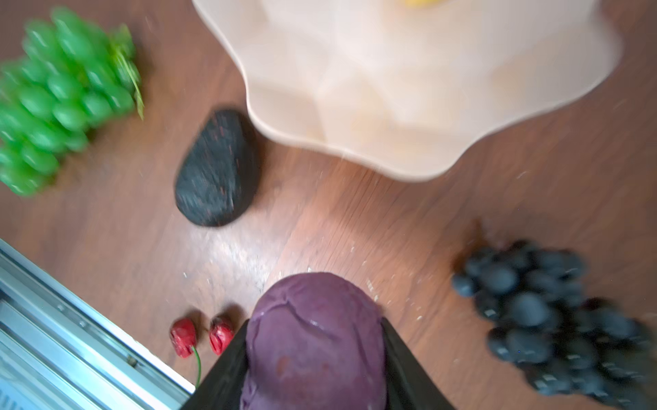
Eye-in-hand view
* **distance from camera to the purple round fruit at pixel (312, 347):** 70 mm
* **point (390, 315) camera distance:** 202 mm
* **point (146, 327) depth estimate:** 236 mm
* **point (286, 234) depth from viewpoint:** 212 mm
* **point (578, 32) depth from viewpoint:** 134 mm
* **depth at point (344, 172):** 203 mm
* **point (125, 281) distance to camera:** 237 mm
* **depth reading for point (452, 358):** 197 mm
